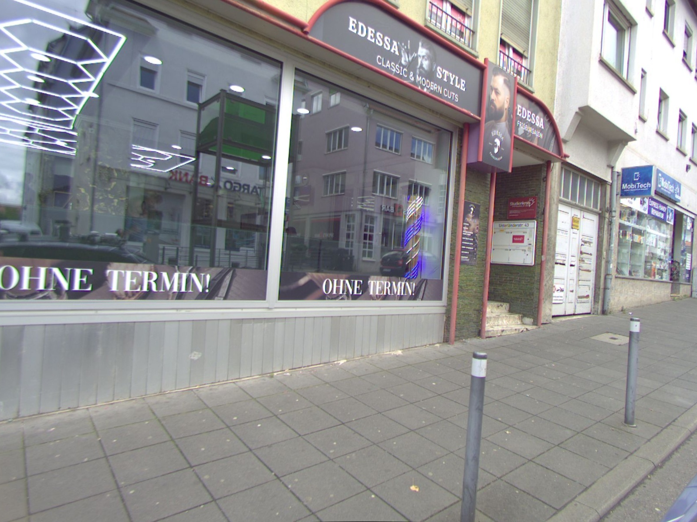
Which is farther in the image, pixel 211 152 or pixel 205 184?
pixel 205 184

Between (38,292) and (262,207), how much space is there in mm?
8748

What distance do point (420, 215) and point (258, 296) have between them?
3.23 meters

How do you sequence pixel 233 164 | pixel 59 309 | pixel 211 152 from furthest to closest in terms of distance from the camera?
pixel 233 164, pixel 211 152, pixel 59 309

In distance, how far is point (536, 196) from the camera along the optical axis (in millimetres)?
7999

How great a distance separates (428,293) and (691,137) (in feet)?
44.6

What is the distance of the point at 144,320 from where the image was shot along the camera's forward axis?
3.85 metres

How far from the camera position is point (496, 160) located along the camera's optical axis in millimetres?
6316

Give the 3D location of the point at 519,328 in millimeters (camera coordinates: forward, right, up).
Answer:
(7422, 2986, -1128)

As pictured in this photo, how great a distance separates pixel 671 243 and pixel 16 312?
16000 mm

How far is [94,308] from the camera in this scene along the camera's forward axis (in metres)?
3.63

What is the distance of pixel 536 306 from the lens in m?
7.97

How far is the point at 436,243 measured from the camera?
6.55 metres

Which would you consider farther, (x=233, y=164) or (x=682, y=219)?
(x=233, y=164)

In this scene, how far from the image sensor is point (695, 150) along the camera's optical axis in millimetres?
14842

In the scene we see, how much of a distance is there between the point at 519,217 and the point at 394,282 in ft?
12.6

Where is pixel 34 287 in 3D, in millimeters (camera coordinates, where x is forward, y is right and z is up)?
(3363, -2356, -193)

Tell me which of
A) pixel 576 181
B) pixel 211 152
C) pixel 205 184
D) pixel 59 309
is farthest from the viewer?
pixel 205 184

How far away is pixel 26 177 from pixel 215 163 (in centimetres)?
377

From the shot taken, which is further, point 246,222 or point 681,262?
point 681,262

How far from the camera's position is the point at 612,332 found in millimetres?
7561

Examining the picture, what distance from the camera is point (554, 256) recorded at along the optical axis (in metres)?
8.29

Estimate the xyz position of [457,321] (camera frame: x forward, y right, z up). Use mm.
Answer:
(6392, 1627, -863)
